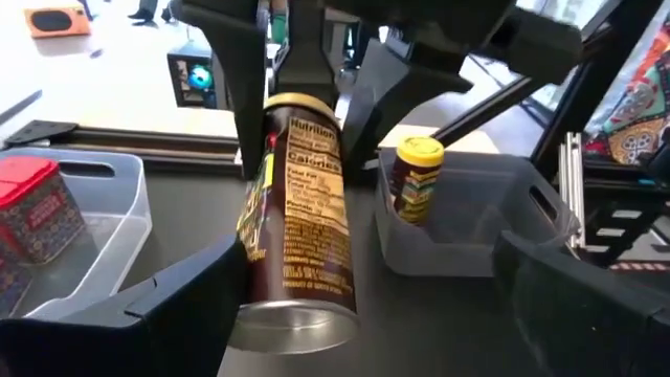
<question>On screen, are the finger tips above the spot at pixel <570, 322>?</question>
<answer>yes</answer>
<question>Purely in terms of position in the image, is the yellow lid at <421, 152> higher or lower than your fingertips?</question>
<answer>higher</answer>
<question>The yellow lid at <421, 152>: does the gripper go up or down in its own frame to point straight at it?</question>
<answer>down</answer>
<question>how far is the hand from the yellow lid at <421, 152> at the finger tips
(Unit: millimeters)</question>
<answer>265</answer>
